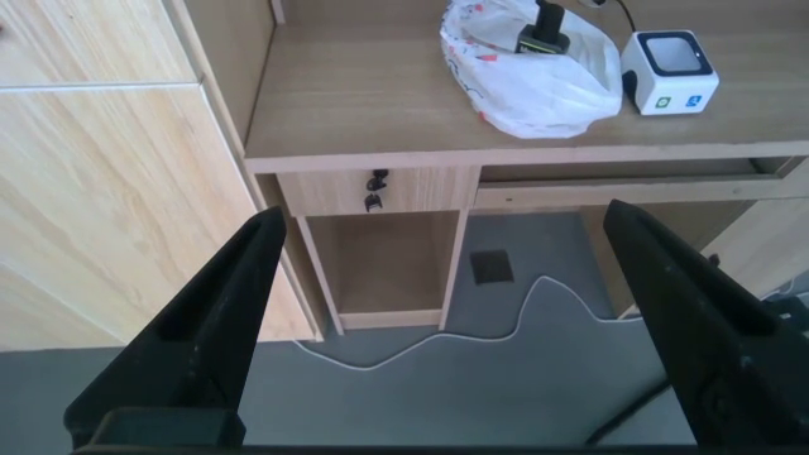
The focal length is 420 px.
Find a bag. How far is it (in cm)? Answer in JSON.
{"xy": [531, 70], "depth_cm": 52.2}
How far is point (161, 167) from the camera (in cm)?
54.7
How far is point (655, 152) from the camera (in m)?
0.580
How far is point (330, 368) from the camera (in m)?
1.070
